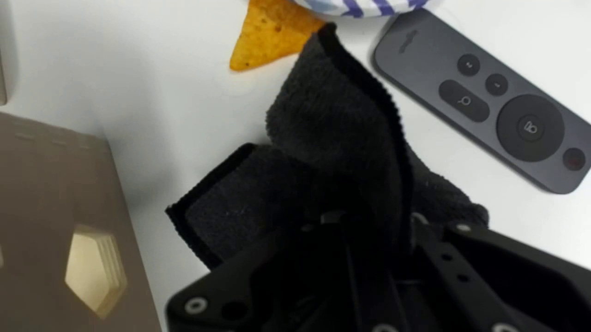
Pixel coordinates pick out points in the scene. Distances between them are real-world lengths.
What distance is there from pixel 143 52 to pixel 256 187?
114 mm

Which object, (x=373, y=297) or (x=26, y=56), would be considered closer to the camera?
(x=373, y=297)

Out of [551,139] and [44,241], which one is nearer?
[44,241]

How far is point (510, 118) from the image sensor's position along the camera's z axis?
0.196 meters

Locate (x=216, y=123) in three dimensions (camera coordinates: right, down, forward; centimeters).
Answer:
(-4.8, -2.6, 19.9)

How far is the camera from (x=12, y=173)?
0.400ft

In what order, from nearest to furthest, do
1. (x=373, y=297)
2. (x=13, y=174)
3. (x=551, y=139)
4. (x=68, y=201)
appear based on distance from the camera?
(x=373, y=297)
(x=13, y=174)
(x=68, y=201)
(x=551, y=139)

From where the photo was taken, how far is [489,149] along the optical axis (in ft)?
0.647

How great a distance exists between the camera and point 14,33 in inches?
7.75

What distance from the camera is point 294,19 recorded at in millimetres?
199

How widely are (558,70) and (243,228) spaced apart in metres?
0.206

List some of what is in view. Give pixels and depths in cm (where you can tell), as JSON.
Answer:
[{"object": "loose chip", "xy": [272, 34], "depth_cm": 19.9}, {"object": "grey remote", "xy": [480, 96], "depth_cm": 19.7}, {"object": "dark grey towel", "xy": [337, 115]}]

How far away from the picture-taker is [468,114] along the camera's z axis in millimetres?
196

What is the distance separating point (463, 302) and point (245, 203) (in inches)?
3.92

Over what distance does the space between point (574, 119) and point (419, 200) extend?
0.127 meters

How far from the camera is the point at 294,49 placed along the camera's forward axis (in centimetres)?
19.9

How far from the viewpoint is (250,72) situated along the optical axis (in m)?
0.200

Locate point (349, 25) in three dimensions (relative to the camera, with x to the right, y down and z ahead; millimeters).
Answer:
(31, -85, 203)
